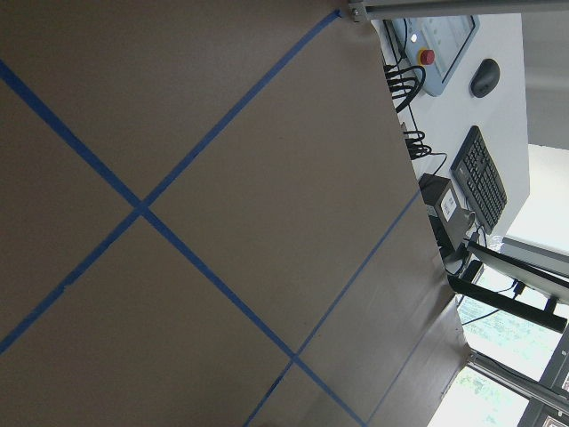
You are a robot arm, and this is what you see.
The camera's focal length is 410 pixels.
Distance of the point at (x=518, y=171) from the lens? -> 1.390 m
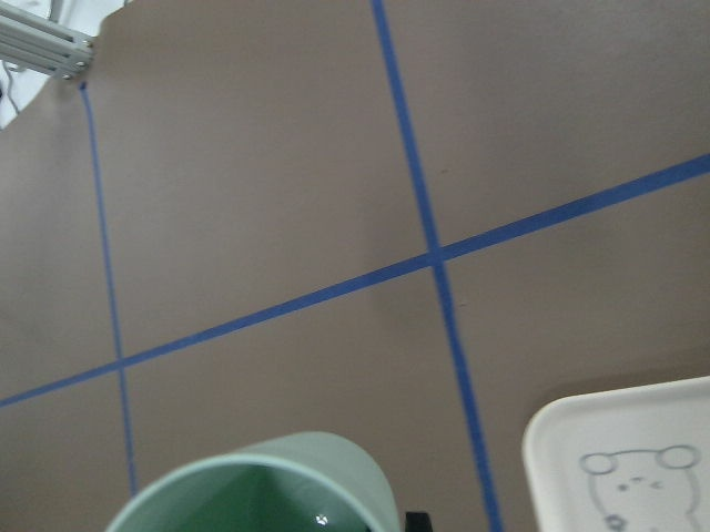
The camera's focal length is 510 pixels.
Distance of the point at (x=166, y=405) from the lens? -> 0.525 m
